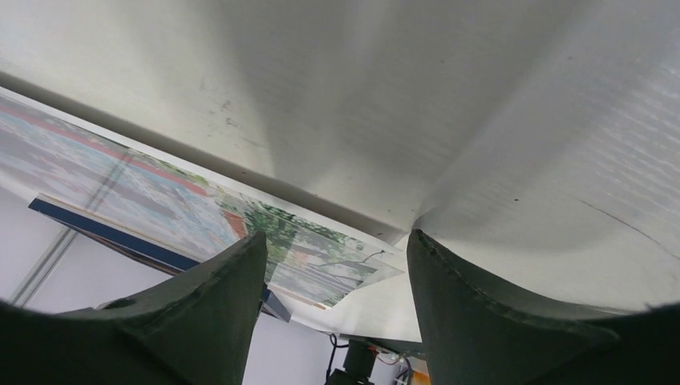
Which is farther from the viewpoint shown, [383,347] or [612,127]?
[383,347]

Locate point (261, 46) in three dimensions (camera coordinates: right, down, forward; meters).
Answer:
(-0.020, -0.038, 0.092)

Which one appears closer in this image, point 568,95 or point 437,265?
point 568,95

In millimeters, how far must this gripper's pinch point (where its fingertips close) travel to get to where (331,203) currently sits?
14

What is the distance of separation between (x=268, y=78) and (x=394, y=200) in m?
0.065

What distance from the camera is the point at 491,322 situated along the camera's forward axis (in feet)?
0.220

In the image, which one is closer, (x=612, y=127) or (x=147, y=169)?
(x=612, y=127)

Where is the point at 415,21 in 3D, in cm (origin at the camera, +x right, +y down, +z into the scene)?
(1.6, -3.5, 7.1)

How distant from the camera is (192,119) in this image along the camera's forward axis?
0.138 meters

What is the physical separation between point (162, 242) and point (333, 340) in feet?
1.828

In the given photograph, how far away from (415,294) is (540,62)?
0.091m

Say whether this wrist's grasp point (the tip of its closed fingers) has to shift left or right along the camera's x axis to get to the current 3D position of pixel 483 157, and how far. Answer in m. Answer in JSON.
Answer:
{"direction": "right", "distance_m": 0.043}

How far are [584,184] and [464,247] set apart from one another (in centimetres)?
6.3

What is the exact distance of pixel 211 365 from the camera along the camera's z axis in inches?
3.31

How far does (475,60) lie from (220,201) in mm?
163

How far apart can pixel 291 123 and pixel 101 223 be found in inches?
21.79

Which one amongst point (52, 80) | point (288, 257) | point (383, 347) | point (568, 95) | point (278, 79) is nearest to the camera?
point (568, 95)

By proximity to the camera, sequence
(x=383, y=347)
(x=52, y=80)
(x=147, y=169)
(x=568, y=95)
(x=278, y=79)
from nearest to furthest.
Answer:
(x=568, y=95) → (x=278, y=79) → (x=52, y=80) → (x=147, y=169) → (x=383, y=347)

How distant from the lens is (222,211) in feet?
0.702

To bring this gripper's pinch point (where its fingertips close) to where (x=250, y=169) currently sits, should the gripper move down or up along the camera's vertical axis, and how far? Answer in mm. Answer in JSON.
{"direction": "up", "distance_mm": 27}

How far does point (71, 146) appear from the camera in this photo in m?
0.212

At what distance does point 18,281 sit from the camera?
81.5cm

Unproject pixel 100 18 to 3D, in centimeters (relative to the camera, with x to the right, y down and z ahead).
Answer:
(-7.2, -5.2, 10.6)

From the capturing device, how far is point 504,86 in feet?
0.251

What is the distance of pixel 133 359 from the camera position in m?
0.055

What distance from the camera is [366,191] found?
13.6 cm

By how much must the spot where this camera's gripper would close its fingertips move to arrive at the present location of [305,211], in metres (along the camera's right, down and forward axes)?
(-0.014, -0.008, 0.018)
